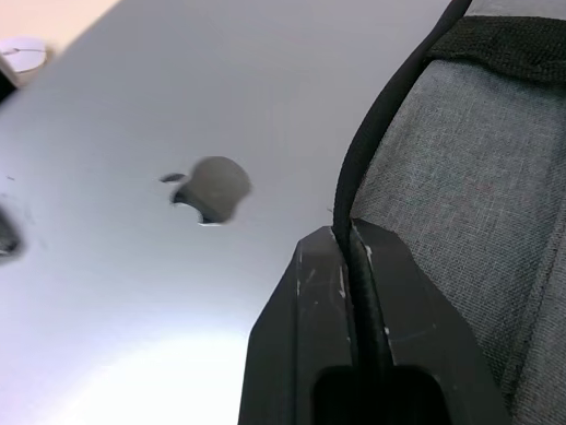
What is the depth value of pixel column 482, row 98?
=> I'd estimate 0.122 m.
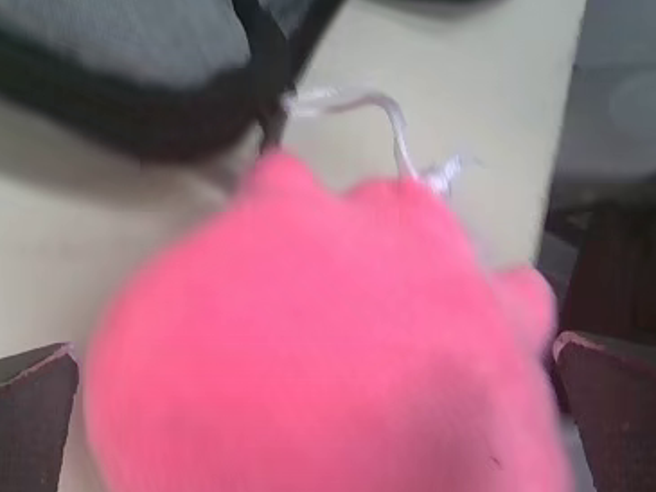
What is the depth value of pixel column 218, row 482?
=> I'd estimate 0.109 m.
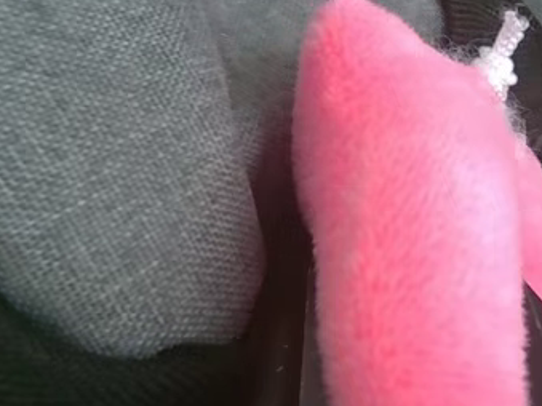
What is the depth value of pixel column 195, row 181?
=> I'd estimate 0.066 m.
